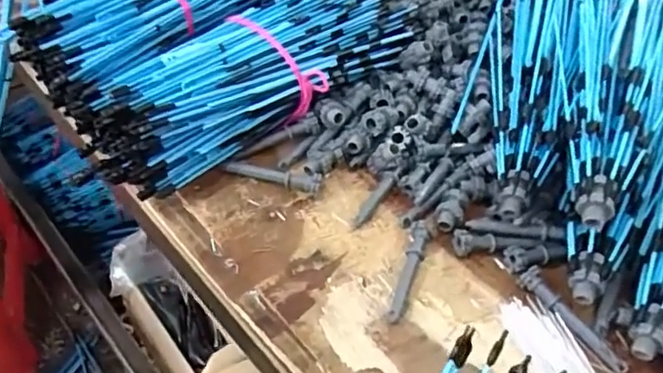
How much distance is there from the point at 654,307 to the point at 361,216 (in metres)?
0.226

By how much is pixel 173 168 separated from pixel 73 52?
156mm

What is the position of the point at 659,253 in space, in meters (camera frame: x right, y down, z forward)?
(0.250, 0.051, 0.529)

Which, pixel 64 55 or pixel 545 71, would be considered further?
pixel 545 71

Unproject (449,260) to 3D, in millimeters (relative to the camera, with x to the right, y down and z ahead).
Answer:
(98, 62, 555)

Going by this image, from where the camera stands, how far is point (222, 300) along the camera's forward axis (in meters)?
0.490

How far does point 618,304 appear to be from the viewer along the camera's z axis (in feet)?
1.760

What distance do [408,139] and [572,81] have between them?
6.19 inches

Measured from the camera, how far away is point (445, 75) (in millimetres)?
666

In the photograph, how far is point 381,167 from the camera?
0.589 meters

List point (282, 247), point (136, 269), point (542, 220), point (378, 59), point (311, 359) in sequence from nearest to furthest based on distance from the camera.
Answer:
1. point (311, 359)
2. point (282, 247)
3. point (542, 220)
4. point (378, 59)
5. point (136, 269)

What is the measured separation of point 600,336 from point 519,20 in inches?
13.05

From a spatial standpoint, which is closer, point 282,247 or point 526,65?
point 282,247

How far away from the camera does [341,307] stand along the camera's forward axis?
1.652ft

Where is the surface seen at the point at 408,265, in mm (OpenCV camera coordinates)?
(62, 66, 539)

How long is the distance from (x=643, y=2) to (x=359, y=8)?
0.261m

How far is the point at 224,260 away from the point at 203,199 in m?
0.067

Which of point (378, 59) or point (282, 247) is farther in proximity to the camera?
point (378, 59)

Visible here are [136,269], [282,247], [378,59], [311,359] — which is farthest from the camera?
[136,269]

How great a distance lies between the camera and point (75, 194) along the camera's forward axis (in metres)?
1.386

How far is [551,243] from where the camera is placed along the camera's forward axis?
0.573 meters

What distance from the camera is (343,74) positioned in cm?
62.2

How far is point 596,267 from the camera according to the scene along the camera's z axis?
0.517 meters
